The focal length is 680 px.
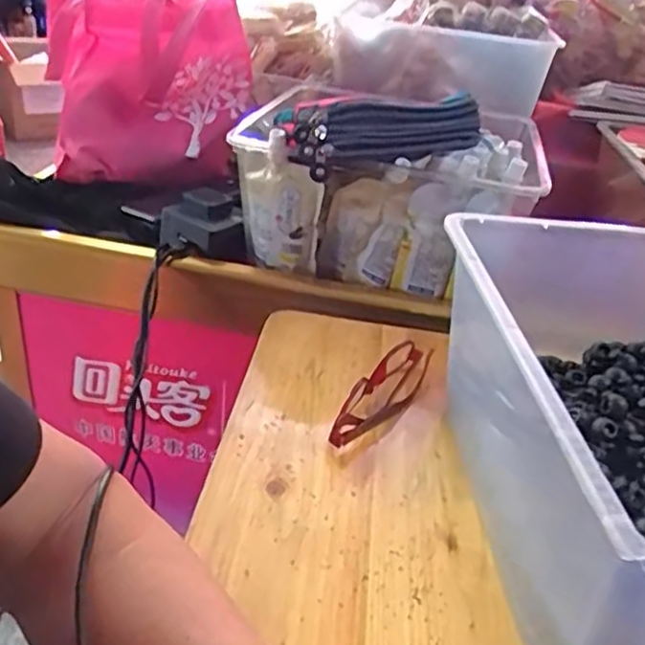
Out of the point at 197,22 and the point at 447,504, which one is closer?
the point at 447,504

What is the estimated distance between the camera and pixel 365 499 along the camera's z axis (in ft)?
1.40

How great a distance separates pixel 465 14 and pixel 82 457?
0.82m

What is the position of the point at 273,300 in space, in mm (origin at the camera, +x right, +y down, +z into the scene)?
(-49, -21, 674)

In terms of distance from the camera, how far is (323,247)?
705 millimetres

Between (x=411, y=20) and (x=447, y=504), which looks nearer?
(x=447, y=504)

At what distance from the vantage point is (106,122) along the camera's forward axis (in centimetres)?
80.1

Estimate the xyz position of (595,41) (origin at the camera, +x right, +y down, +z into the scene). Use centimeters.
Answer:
(42.7, -43.9, 106.2)

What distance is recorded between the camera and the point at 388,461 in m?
0.46

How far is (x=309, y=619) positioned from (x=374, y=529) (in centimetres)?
7.2

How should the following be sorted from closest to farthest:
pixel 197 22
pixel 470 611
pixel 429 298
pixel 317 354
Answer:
pixel 470 611 < pixel 317 354 < pixel 429 298 < pixel 197 22

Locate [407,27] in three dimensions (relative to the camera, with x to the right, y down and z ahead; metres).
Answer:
(0.104, -0.361, 0.830)

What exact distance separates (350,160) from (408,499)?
0.32 meters

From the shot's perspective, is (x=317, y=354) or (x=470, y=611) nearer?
(x=470, y=611)

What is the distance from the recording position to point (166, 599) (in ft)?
0.91

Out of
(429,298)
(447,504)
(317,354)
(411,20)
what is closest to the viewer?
(447,504)

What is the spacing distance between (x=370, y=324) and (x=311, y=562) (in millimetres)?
266

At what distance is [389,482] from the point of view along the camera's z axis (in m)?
0.44

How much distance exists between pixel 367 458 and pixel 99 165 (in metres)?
0.52

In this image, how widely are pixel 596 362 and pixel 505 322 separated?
0.536 ft

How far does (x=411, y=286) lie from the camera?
0.67 m

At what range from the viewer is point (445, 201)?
2.085ft

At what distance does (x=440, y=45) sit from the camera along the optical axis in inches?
33.72
